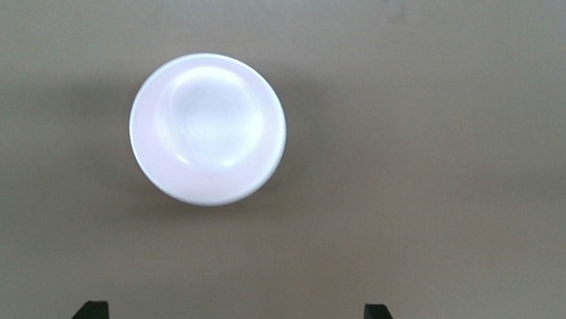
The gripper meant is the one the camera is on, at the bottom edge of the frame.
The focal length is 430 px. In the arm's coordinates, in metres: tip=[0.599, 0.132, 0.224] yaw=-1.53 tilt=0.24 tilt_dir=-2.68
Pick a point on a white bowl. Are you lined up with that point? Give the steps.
White bowl: pixel (208, 126)
Spot straight below the gripper: (227, 141)
Offset right in the image ~ -0.015 m
Offset up in the image ~ 0.015 m
Image right, in the arm's axes = (cos(yaw), sin(yaw)) = (cos(-1.53), sin(-1.53)) = (0.041, -0.999)
Image up, in the arm's axes = (-sin(yaw), cos(yaw)) = (0.999, 0.041)
Move = offset right * image right + offset up * image up = -0.015 * (0.041, -0.999) + 0.015 * (0.999, 0.041) = (0.014, 0.016) m
New position = tip + move = (0.599, 0.132) + (0.014, 0.016) = (0.613, 0.148) m
Distance to move = sqrt(0.014**2 + 0.016**2) = 0.021 m
Lined up (within 0.02 m)? 0.021 >= 0.02, so no
